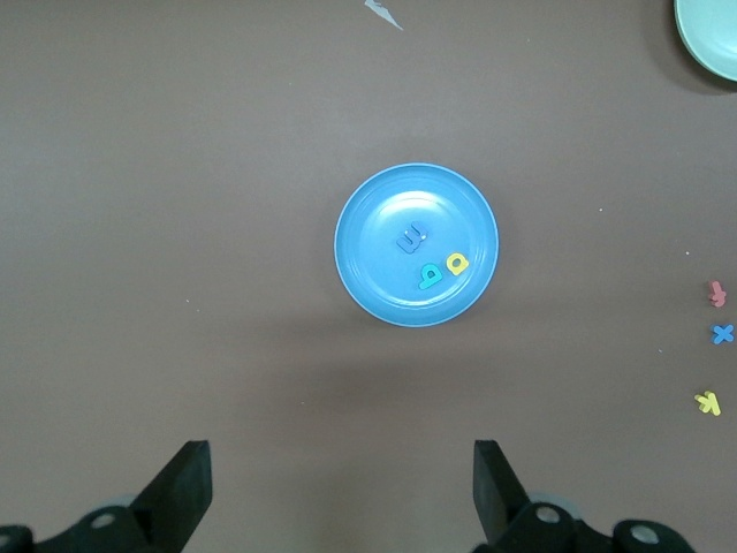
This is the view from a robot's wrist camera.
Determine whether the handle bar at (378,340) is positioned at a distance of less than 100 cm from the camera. Not in the image.
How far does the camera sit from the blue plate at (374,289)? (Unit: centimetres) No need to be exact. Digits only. 56
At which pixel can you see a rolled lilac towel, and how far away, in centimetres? Rolled lilac towel not visible.
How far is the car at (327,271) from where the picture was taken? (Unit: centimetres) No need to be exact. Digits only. Not visible.
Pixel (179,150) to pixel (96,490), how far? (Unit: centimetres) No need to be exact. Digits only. 49
